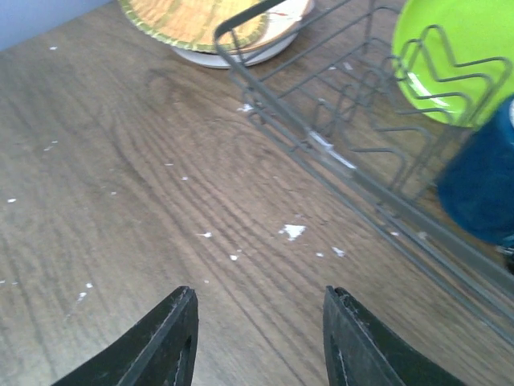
planar gripper move to the dish rack at <327, 100> - right 7.8 cm and up 1.4 cm
TCP advance needed to reach the lime plate at <477, 26> - 25.1 cm
TCP vertical move in camera frame for the lime plate at <477, 26> - up
